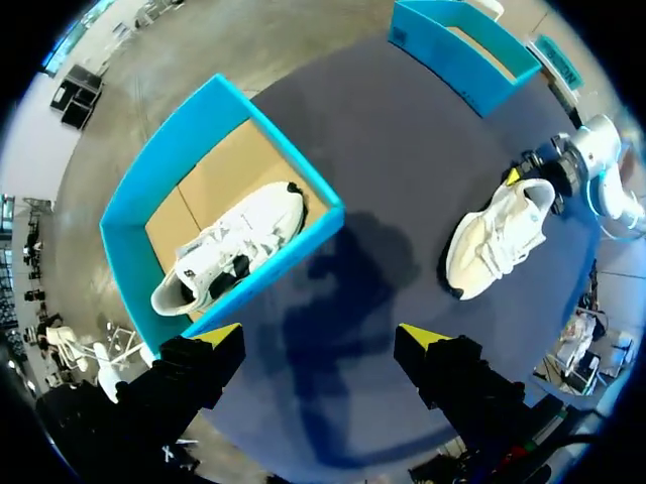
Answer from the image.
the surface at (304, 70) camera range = 35.0cm.
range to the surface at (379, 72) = 33.3cm.
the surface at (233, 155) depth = 35.5cm.
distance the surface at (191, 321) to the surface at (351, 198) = 40.3cm.
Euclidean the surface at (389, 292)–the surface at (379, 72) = 45.4cm.
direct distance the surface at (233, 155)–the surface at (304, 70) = 25.3cm.
